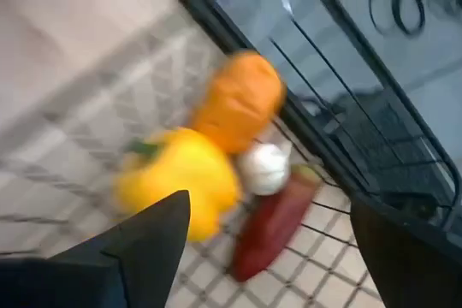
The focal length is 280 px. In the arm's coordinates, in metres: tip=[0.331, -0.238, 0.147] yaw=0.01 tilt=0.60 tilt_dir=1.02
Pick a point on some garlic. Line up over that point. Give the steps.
Garlic: pixel (263, 167)
Where the gripper would land: (219, 198)
Gap right in the image ≈ 0.040 m
Gap up in the image ≈ 0.025 m
Image right, in the arm's axes = (cos(yaw), sin(yaw)) = (cos(0.01), sin(0.01)) = (1.000, 0.010)
Image up, in the arm's axes = (-sin(yaw), cos(yaw)) = (-0.010, 1.000)
Move = gap right · image right + gap up · image up = 0.040 · (1.000, 0.010) + 0.025 · (-0.010, 1.000) = (0.040, 0.025) m
New position = tip + move = (0.331, -0.238) + (0.040, 0.025) = (0.371, -0.213) m
Length of the move = √(0.040² + 0.025²) = 0.047 m
Lined up before moving (within 0.02 m)? 0.047 ≥ 0.02, so no
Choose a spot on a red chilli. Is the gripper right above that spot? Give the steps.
Red chilli: pixel (271, 227)
Where the gripper would land: (219, 198)
Gap right in the image ≈ 0.057 m
Gap up in the image ≈ -0.026 m
Image right, in the arm's axes = (cos(yaw), sin(yaw)) = (cos(0.01), sin(0.01)) = (1.000, 0.010)
Image up, in the arm's axes = (-sin(yaw), cos(yaw)) = (-0.010, 1.000)
Move = gap right · image right + gap up · image up = 0.057 · (1.000, 0.010) + (-0.026) · (-0.010, 1.000) = (0.057, -0.025) m
New position = tip + move = (0.331, -0.238) + (0.057, -0.025) = (0.388, -0.263) m
Length of the move = √(0.057² + (-0.025)²) = 0.062 m
Lined up (within 0.02 m)? 0.062 ≥ 0.02, so no
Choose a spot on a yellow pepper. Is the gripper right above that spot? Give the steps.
Yellow pepper: pixel (178, 179)
Where the gripper would land: (219, 198)
Gap right in the image ≈ -0.030 m
Gap up in the image ≈ 0.012 m
Image right, in the arm's axes = (cos(yaw), sin(yaw)) = (cos(0.01), sin(0.01)) = (1.000, 0.010)
Image up, in the arm's axes = (-sin(yaw), cos(yaw)) = (-0.010, 1.000)
Move = gap right · image right + gap up · image up = -0.030 · (1.000, 0.010) + 0.012 · (-0.010, 1.000) = (-0.030, 0.012) m
New position = tip + move = (0.331, -0.238) + (-0.030, 0.012) = (0.301, -0.226) m
Length of the move = √((-0.030)² + 0.012²) = 0.032 m
Lined up (within 0.02 m)? 0.032 ≥ 0.02, so no
